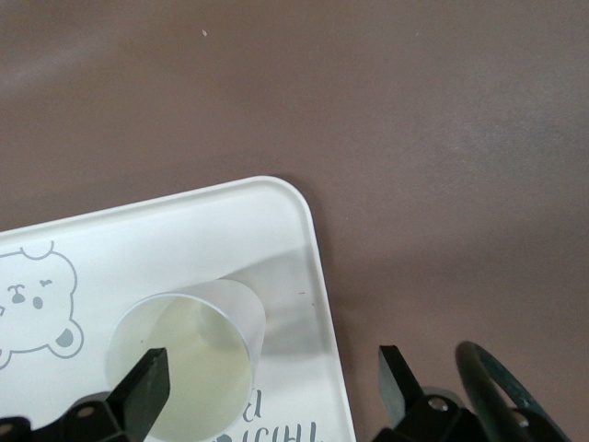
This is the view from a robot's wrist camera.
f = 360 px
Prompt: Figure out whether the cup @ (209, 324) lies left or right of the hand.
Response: In the photo, the cup @ (209, 324) is found to the left of the gripper.

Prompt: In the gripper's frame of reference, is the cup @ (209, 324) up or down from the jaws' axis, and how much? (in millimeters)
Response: The up/down move of the end effector in its own frame that lines it up with the cup @ (209, 324) is 24 mm down.

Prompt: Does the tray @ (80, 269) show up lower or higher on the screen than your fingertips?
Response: In the image, the tray @ (80, 269) appears higher than the fingertips.

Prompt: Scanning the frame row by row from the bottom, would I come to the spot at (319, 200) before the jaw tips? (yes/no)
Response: No.

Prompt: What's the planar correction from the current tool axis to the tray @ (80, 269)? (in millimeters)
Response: Along its own axes, the gripper should go toward the tray @ (80, 269) by 151 mm left and 12 mm up.

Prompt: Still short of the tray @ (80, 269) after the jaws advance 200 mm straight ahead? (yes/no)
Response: No.

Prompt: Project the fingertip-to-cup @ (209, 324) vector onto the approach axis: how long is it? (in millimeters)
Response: The approach-axis offset between the TCP and the cup @ (209, 324) is 89 mm.

